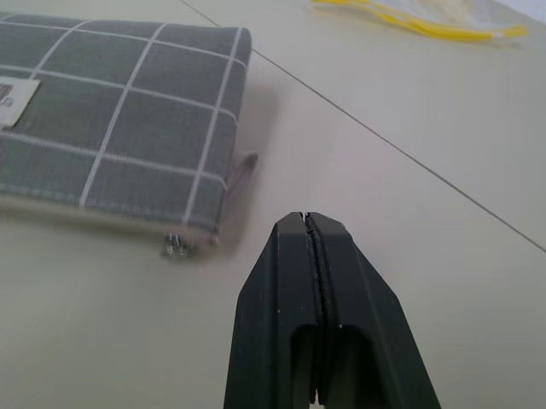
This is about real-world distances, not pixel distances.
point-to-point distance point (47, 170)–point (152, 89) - 58 millimeters
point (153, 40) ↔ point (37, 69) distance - 56 millimeters
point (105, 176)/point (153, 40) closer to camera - point (105, 176)
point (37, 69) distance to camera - 154 millimeters
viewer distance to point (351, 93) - 249 millimeters
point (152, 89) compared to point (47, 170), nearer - point (47, 170)
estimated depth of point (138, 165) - 137 millimeters
